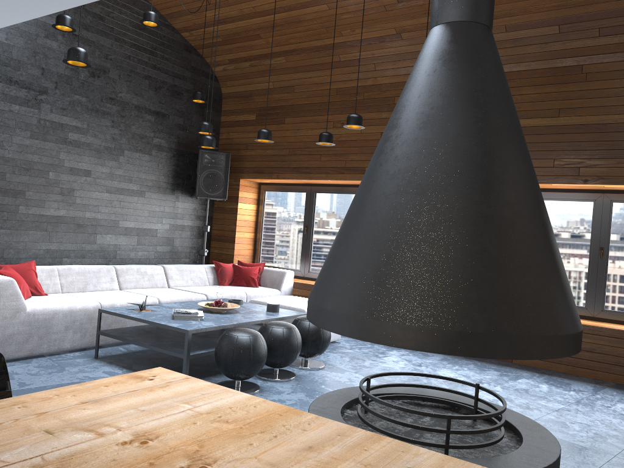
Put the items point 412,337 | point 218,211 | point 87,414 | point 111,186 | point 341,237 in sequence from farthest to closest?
1. point 218,211
2. point 111,186
3. point 341,237
4. point 412,337
5. point 87,414

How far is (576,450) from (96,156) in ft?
19.4

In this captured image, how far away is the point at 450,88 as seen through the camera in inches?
88.1

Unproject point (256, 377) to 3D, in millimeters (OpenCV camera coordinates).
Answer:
(-463, 1201, 4487)

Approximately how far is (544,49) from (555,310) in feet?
15.2

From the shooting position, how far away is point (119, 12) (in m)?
6.84

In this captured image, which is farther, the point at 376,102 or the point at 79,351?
the point at 376,102

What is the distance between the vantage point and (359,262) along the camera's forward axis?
7.05 feet

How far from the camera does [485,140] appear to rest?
2149mm

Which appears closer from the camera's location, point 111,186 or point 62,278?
point 62,278

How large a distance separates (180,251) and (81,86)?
8.65ft

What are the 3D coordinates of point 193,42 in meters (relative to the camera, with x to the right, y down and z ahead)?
(-1.71, -2.74, 7.79)

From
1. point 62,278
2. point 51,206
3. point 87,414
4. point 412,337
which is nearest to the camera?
point 87,414

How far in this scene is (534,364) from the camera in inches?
226

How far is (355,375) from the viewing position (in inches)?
190

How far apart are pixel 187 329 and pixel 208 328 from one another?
0.67 feet

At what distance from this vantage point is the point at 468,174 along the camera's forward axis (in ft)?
6.86

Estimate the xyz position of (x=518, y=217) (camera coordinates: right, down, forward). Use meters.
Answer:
(0.80, -0.06, 2.08)

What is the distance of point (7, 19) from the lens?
2899 mm

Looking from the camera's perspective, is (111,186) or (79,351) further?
(111,186)

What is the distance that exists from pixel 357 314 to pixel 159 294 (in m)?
4.22

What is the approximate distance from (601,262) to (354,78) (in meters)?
3.71

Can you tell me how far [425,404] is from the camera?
9.24 ft
